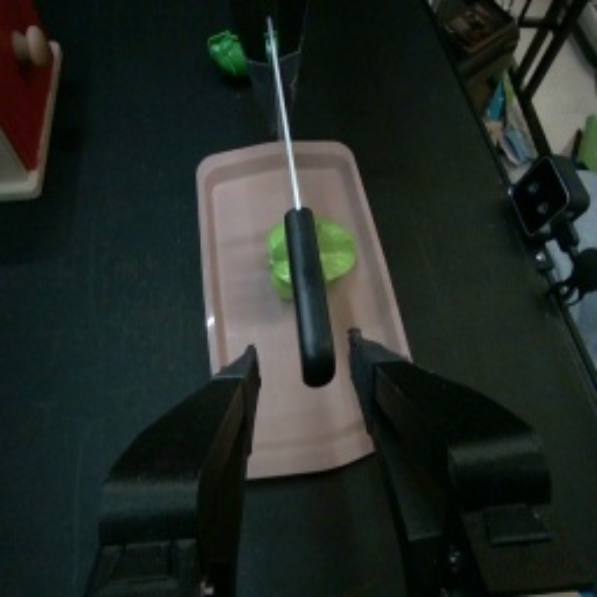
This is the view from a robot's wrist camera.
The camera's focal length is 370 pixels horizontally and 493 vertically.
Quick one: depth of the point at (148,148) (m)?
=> ~0.331 m
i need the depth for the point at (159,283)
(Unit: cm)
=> ~28.6 cm
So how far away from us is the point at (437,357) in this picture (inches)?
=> ~11.1 in
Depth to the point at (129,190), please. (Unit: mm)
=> ~314 mm
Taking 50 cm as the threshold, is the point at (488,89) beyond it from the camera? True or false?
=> true
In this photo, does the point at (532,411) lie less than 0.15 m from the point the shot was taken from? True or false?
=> false
